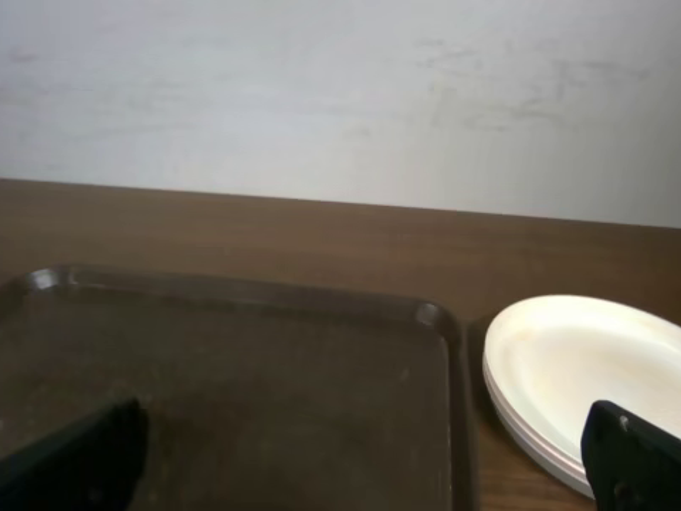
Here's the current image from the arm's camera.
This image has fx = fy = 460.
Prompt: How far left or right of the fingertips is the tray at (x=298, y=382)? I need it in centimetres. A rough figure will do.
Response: 5 centimetres to the left.

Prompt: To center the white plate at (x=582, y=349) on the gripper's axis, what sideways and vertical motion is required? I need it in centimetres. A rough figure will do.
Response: 17 centimetres to the right; 15 centimetres down.

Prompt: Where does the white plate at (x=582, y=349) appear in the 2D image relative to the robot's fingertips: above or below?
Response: Above.

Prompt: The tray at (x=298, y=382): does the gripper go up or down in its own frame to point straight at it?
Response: Down.

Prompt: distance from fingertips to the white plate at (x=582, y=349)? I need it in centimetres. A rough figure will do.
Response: About 33 centimetres.

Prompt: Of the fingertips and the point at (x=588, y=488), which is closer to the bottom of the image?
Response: The point at (x=588, y=488).

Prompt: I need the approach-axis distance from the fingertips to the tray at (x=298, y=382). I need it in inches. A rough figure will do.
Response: About 8 inches.

